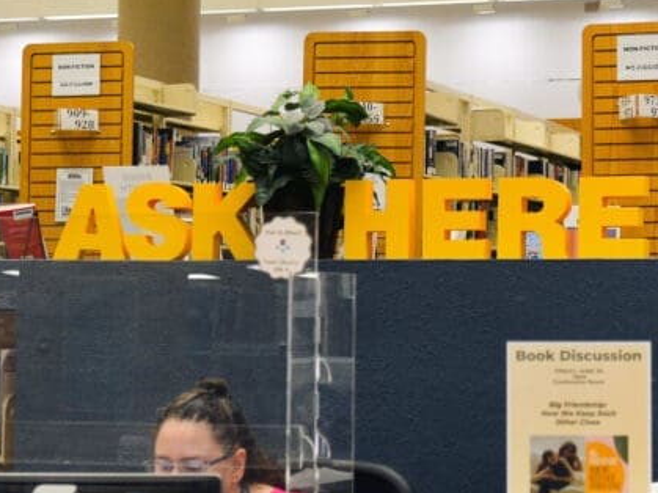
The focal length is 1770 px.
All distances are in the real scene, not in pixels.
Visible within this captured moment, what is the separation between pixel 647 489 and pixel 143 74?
24.3 ft

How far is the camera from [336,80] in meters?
7.89

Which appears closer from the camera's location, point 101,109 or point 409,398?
point 409,398

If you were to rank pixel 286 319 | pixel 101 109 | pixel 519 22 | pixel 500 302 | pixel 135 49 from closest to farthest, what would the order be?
pixel 286 319
pixel 500 302
pixel 101 109
pixel 135 49
pixel 519 22

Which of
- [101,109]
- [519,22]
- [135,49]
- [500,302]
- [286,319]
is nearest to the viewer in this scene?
[286,319]

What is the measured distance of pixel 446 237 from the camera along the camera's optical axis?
14.3ft

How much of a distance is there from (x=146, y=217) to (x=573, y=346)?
2194 millimetres

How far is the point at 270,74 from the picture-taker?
15.3 metres

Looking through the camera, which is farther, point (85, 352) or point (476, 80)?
point (476, 80)

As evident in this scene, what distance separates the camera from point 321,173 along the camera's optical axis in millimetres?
4422

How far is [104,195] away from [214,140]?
5.97 metres

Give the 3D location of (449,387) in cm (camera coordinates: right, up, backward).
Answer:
(28, -33, -413)

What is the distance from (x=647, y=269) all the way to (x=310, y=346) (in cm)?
141

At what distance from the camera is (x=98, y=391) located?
9.59 feet

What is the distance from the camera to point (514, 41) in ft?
48.0

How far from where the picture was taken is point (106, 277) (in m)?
3.03

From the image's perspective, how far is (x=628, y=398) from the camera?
7.99 ft

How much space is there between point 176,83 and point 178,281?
269 inches

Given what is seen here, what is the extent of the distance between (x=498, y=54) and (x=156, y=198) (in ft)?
34.2

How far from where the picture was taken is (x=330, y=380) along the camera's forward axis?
2756 millimetres

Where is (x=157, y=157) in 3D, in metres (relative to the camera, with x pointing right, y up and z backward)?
(-0.92, 0.48, -9.66)

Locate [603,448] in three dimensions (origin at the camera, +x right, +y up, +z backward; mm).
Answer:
(379, -279, -2432)

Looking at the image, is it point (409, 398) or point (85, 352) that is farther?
point (409, 398)
